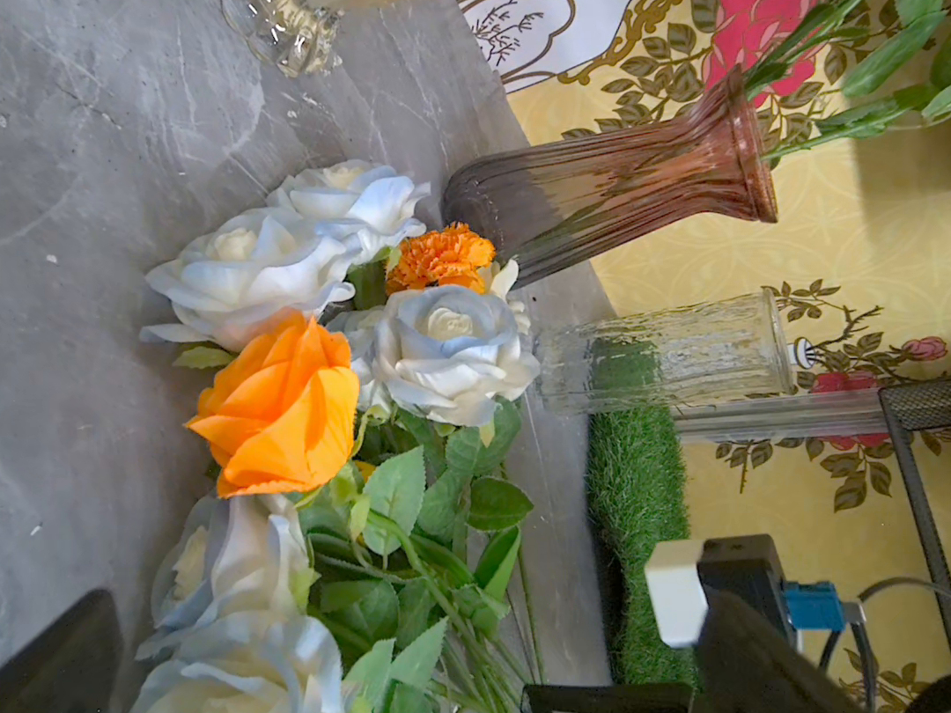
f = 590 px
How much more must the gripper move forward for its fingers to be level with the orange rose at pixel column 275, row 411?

Around 100 millimeters

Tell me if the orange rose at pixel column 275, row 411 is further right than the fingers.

No

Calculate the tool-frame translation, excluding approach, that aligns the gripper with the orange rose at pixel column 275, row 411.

Left by 43 millimeters, down by 37 millimeters

